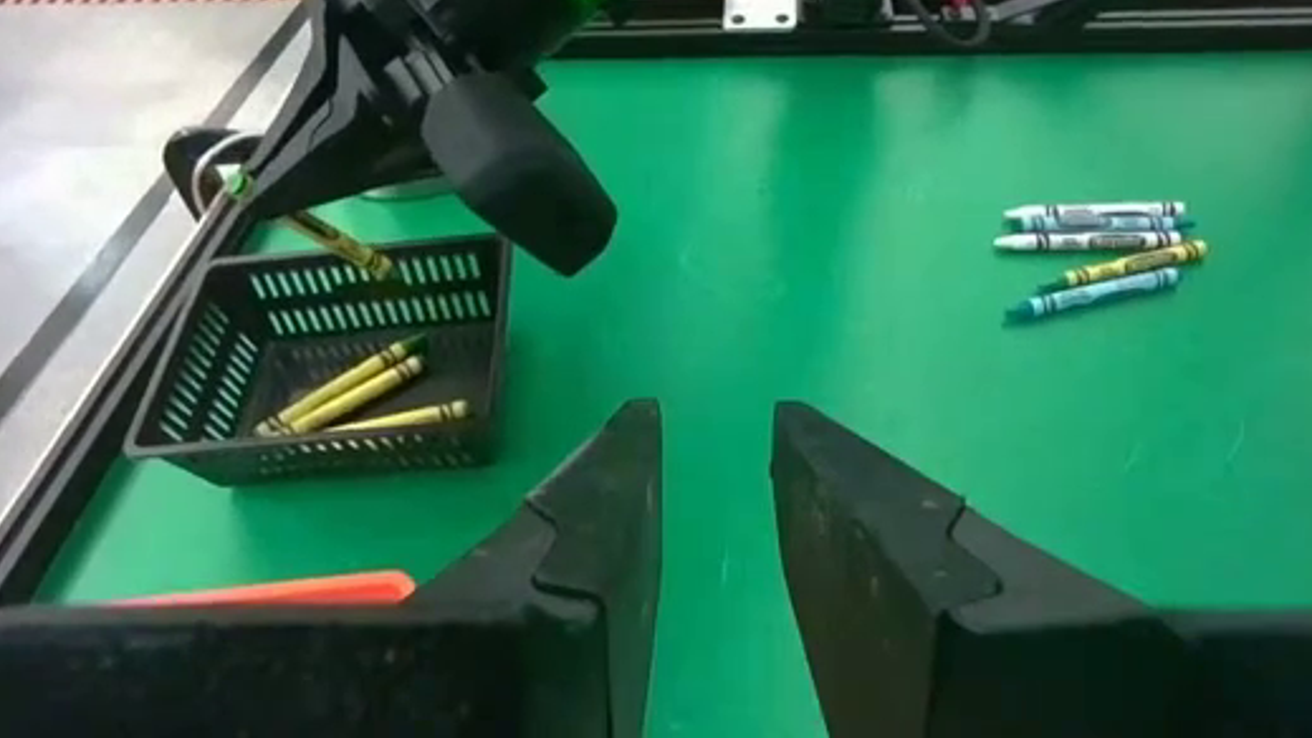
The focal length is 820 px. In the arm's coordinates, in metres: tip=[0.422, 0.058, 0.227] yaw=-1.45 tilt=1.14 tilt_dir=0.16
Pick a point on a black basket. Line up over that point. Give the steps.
Black basket: at (334, 347)
Where the gripper would land: below the image
Gap right in the image ~ -0.192 m
Gap up in the image ~ 0.217 m
Image right, in the arm's axes = (cos(yaw), sin(yaw)) = (cos(-1.45), sin(-1.45)) = (0.121, -0.993)
Image up, in the arm's axes = (-sin(yaw), cos(yaw)) = (0.993, 0.121)
Move = gap right * image right + gap up * image up = -0.192 * (0.121, -0.993) + 0.217 * (0.993, 0.121) = (0.192, 0.217) m
Target = tip + move = (0.422, 0.058) + (0.192, 0.217) = (0.614, 0.275) m
Distance to move = sqrt(0.192**2 + 0.217**2) = 0.290 m
Lined up before the move (within 0.02 m)? 0.290 >= 0.02, so no
